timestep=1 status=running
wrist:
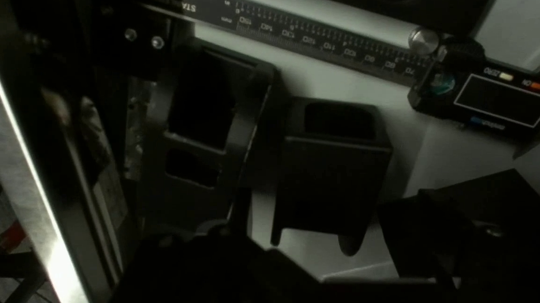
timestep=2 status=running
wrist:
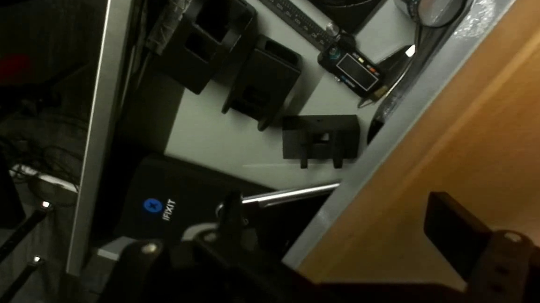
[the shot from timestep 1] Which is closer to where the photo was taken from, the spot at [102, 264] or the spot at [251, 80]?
the spot at [251, 80]
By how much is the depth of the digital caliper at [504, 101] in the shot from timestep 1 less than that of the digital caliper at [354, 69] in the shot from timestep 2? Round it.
0.16m
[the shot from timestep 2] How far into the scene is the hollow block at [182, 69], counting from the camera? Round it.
around 0.29m
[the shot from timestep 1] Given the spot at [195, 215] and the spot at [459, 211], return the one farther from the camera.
the spot at [195, 215]
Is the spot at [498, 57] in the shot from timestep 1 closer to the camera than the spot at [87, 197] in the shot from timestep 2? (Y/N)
Y
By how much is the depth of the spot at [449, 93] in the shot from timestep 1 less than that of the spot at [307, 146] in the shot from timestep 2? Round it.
0.19m
